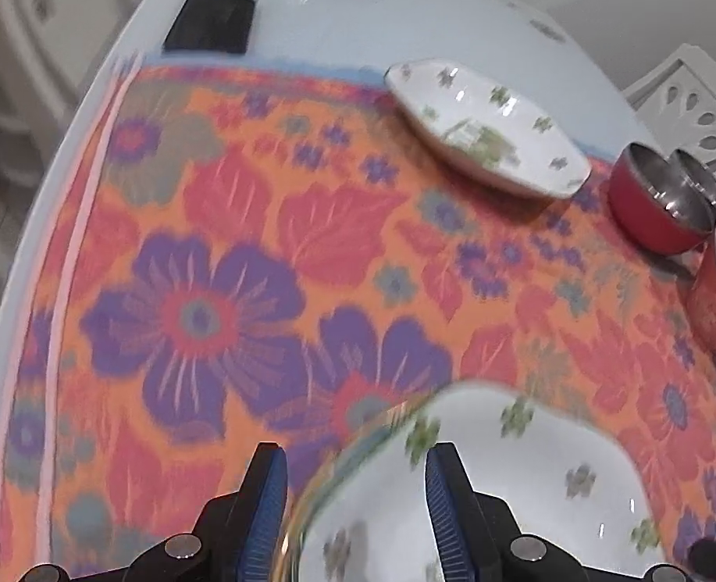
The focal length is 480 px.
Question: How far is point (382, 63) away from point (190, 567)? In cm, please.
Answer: 49.4 cm

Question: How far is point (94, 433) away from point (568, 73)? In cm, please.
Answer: 81.5 cm

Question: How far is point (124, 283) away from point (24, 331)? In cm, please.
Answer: 5.8 cm

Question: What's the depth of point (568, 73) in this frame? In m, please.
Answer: 0.691 m

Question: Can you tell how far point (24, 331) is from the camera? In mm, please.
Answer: 193 mm

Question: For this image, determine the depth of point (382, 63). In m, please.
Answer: 0.466 m

